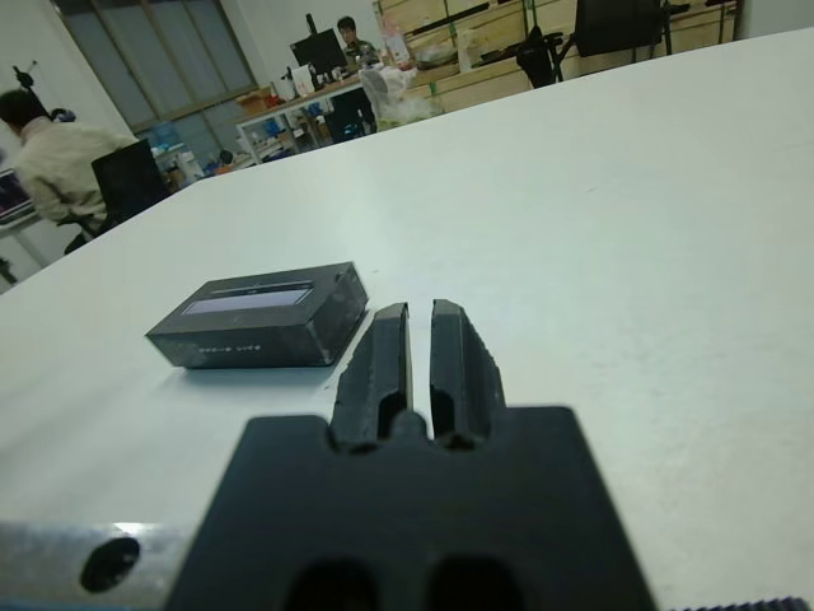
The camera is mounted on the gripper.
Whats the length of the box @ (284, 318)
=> 124 mm.
